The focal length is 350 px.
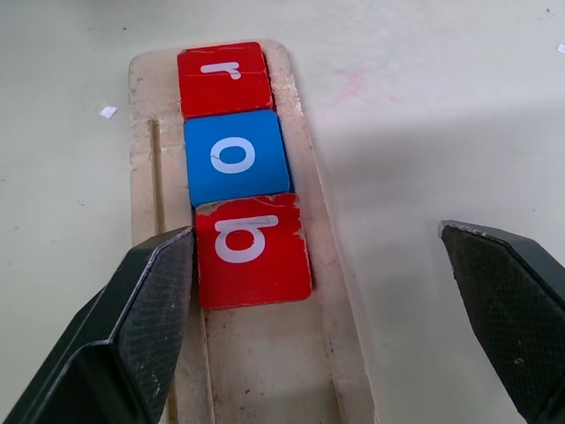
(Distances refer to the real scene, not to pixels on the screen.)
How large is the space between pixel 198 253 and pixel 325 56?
0.091 m

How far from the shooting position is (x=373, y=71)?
13.4 cm

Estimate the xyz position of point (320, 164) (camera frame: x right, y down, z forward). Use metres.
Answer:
(0.014, -0.015, 0.117)

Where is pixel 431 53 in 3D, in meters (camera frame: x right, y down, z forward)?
(0.061, -0.063, 0.138)

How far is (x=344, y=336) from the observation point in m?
0.092

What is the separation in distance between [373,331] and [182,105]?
0.302 ft

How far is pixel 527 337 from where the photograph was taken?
68mm

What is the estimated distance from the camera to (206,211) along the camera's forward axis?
10.2 cm

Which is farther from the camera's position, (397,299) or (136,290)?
(397,299)

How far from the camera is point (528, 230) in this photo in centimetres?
10.9

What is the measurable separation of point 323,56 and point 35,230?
11.7 cm

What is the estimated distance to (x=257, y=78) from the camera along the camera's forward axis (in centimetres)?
12.2

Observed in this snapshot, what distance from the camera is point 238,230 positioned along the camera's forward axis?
0.099 metres

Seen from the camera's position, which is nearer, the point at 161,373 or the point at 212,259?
the point at 161,373

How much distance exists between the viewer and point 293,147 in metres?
0.114

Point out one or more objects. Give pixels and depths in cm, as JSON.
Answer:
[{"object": "wooden tray", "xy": [336, 354], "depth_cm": 9.0}]

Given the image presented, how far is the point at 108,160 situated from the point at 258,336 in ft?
0.243

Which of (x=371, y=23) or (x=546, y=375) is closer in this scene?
(x=546, y=375)
